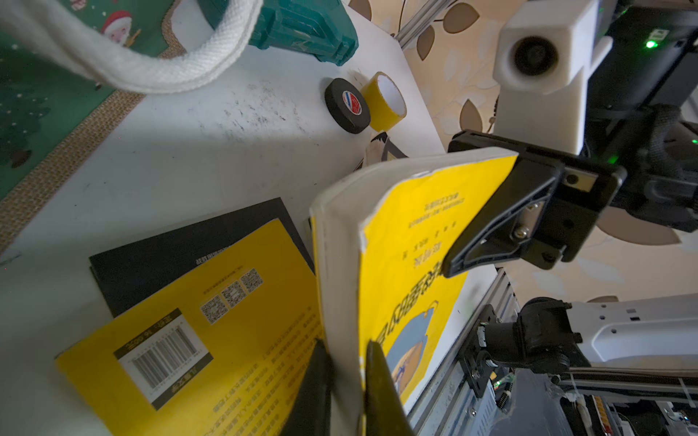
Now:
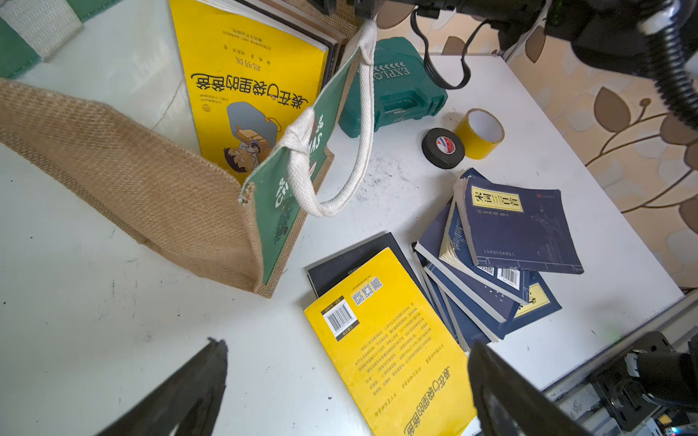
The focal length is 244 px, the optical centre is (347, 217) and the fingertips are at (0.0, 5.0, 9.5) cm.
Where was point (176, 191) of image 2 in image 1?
out of view
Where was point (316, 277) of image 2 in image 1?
[113, 272]
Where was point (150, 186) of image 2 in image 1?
out of view
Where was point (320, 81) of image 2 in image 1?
out of view
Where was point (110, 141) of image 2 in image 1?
out of view
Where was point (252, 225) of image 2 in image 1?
out of view
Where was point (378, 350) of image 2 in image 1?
[247, 402]
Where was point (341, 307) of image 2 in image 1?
[173, 332]
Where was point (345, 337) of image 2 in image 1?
[176, 396]
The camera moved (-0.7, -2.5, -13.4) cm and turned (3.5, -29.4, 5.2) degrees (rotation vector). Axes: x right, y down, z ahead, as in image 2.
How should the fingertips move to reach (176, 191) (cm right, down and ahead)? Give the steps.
Same point in image 1: out of view, so can't triangulate
Depth by eye ≈ 14.9 cm
Right of the camera = (x - centre x) * depth / focal length = (176 - 347) * 14.9 / 244 = -10.4 cm
Down from the camera = (y - centre y) * depth / focal length = (191 - 217) * 14.9 / 244 = -1.6 cm
Offset = (right, down, depth) - fingertips = (-10.4, -1.6, 14.9) - (0.0, 5.0, 9.5) = (-10.4, -6.6, 5.4) cm
Between the fingers? no
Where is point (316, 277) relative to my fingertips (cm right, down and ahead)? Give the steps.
Same point in image 1: (113, 272)
Lens distortion: small
Corrected for the turn = (113, 272) rotated by (-3.5, 29.4, -5.2) degrees = (287, 283)
Parallax in x = 287 - 316 = -29 px
Pixels from centre = 287 - 347 = -60 px
Depth = (focal length * move right - pixels from centre * move ahead) / parallax = (244 * (-0.7) - (-60) * (-13.4)) / (-29) = (-170.8 - 804) / (-29) = -974.8 / (-29) = 33.6 cm
Right of the camera ≈ -4.4 cm
Down from the camera ≈ 7.8 cm
Offset = (right, down, depth) - fingertips = (-4.4, 7.8, 33.6) - (0.0, 5.0, 9.5) = (-4.4, 2.8, 24.1) cm
Between the fingers? no
